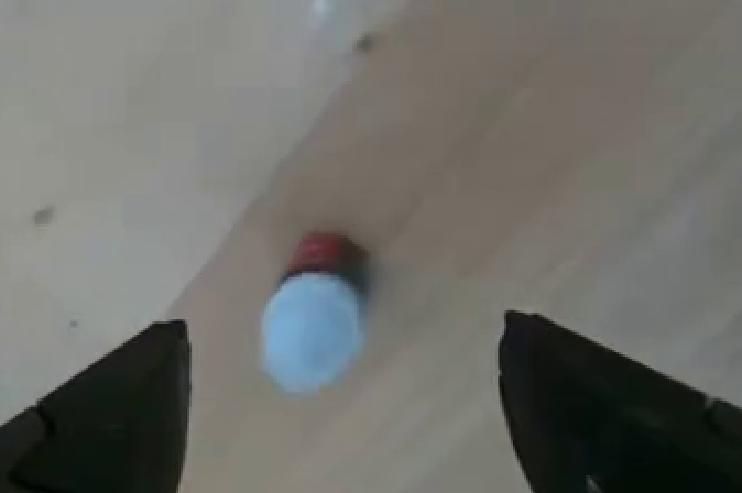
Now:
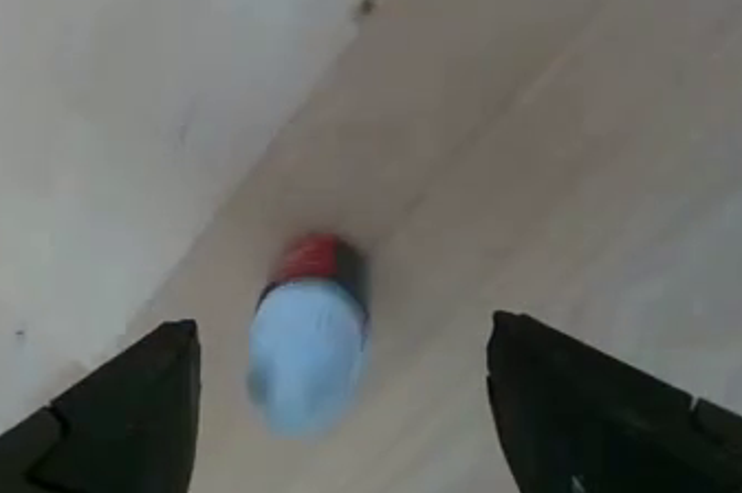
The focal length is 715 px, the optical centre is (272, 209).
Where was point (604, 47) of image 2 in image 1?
[568, 74]
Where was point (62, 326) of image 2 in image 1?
[109, 314]
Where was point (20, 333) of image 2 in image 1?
[74, 320]
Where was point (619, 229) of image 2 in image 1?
[587, 230]
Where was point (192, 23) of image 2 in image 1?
[219, 56]
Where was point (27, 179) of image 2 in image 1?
[80, 188]
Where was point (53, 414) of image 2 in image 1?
on the gripper
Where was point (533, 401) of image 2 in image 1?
on the gripper
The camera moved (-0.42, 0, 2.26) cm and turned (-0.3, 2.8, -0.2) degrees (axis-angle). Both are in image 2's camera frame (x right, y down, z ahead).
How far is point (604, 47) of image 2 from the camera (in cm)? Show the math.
Same point in image 1: (568, 74)
Lens distortion: small
Corrected for the turn = (568, 74) rotated by (0.3, -2.8, 0.2) degrees = (529, 74)
Shift in x = 529 - 604 = -75 px
Pixels from centre = 529 - 272 = 257 px
Depth = (focal length × move right - pixels from centre × move ahead) / shift = (715 × (-0.42) - 257 × 2.26) / (-75) = (-300.3 - 580.82) / (-75) = -881.12 / (-75) = 11.7 cm
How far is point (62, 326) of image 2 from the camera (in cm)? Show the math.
Same point in image 1: (109, 314)
Lens distortion: small
Corrected for the turn = (109, 314) rotated by (0.3, -2.8, 0.2) degrees = (72, 311)
Shift in y = 311 - 326 = -15 px
Pixels from centre = 311 - 209 = 102 px
Depth = (focal length × move down - pixels from centre × move ahead) / shift = (715 × 0 - 102 × 2.26) / (-15) = (0 - 230.52) / (-15) = -230.52 / (-15) = 15.4 cm
